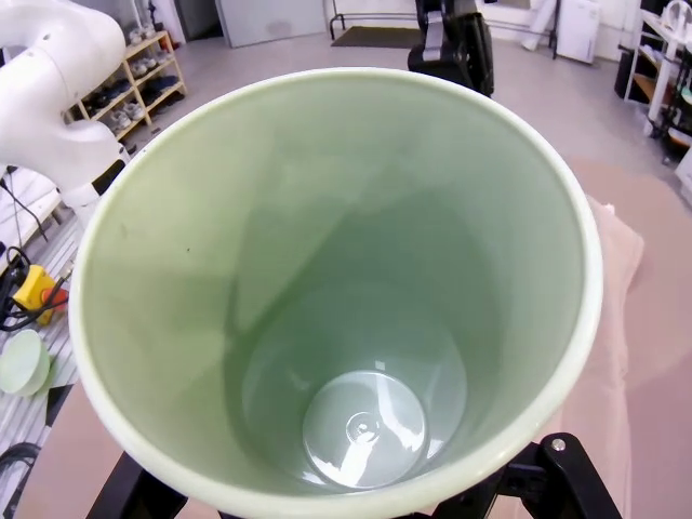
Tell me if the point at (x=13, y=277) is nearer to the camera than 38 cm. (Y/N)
N
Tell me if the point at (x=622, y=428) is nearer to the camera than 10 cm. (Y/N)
N
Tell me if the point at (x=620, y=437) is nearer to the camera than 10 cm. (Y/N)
N
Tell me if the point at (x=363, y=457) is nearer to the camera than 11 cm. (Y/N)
N
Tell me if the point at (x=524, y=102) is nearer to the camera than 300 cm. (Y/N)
Y
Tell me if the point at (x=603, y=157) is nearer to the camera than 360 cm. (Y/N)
Y
